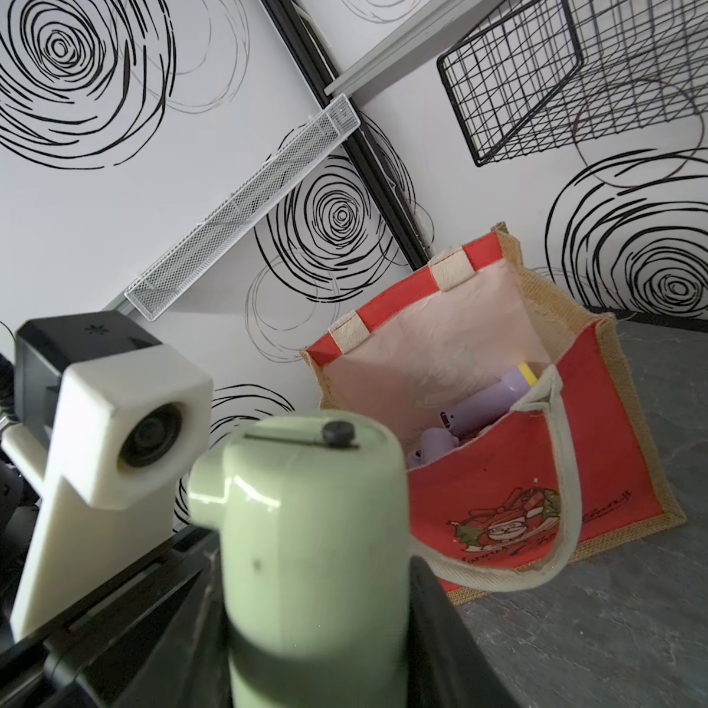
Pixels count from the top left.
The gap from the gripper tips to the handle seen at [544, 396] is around 208 millimeters.
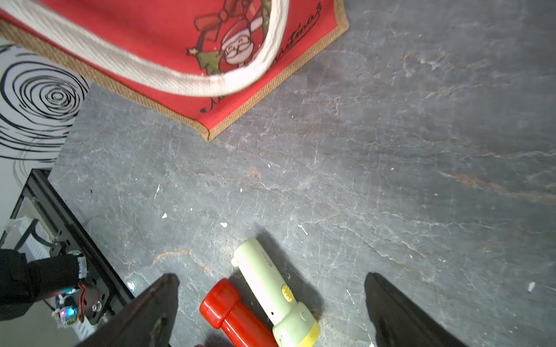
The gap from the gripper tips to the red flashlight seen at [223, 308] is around 173 millimeters.
